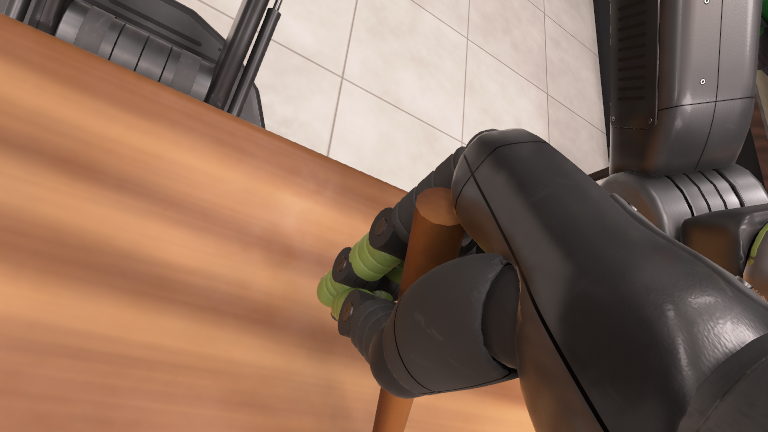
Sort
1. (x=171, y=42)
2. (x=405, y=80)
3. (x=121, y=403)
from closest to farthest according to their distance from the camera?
(x=121, y=403), (x=171, y=42), (x=405, y=80)

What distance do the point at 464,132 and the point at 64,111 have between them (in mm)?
1552

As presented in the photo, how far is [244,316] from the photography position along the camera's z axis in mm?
305

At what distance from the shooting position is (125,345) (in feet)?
0.862

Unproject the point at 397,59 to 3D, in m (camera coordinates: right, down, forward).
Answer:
(0.046, -0.538, 1.637)

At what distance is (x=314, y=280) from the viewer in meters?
0.341

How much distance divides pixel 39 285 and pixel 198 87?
607 mm

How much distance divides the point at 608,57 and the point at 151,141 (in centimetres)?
271.1

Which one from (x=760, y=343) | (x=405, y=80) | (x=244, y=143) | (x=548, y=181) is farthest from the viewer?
(x=405, y=80)

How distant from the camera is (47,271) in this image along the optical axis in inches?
9.91

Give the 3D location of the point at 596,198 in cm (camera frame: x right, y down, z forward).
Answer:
(4.6, -0.4, 10.2)

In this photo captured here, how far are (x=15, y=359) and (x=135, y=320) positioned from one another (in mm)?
55

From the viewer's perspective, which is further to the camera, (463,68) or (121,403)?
(463,68)

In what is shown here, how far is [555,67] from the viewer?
7.451ft

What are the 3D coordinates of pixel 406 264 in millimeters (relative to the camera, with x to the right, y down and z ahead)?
(7, 15, 150)

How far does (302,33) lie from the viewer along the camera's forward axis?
1.425m

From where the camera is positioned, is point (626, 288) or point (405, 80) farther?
point (405, 80)

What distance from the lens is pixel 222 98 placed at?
81.2cm

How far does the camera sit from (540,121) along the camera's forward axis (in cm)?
205.6

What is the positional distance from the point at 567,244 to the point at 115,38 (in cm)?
82.4

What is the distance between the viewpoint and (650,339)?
70 millimetres

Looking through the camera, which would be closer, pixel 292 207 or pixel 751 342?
pixel 751 342

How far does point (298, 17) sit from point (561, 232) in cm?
149.8
